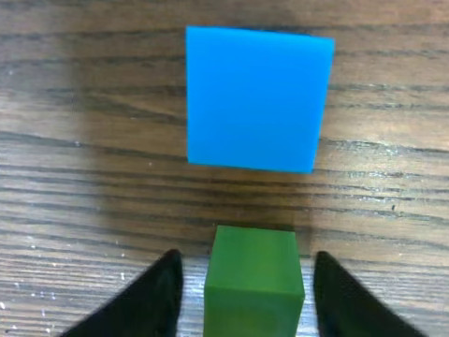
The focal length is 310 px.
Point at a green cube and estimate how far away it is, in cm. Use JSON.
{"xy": [254, 282], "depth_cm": 8.0}
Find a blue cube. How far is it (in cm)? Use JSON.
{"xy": [259, 97], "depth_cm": 5.9}
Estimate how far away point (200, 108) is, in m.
0.060
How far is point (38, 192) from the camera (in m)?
0.099
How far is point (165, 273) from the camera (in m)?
0.079
